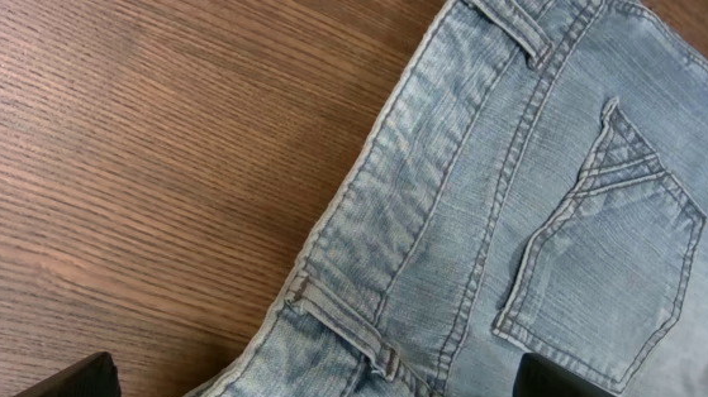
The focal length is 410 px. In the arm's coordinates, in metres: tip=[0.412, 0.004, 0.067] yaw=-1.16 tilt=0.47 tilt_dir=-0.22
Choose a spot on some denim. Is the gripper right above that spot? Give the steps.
Denim: at (517, 238)
Where the gripper would land: (262, 293)
Error right in the picture ≈ 0.129 m
Error up in the picture ≈ 0.020 m
Picture right, in the arm's axes = (cos(yaw), sin(yaw)) = (cos(-1.16), sin(-1.16)) = (0.399, -0.917)
Picture up, in the arm's axes = (-sin(yaw), cos(yaw)) = (0.917, 0.399)
Move = error right × picture right + error up × picture up = 0.129 × (0.399, -0.917) + 0.020 × (0.917, 0.399) = (0.070, -0.110) m
Goal = tip + move = (0.412, 0.004) + (0.070, -0.110) = (0.482, -0.106) m
Distance to move = √(0.070² + (-0.110)²) = 0.130 m
Lined up (within 0.02 m)? 0.130 ≥ 0.02, so no
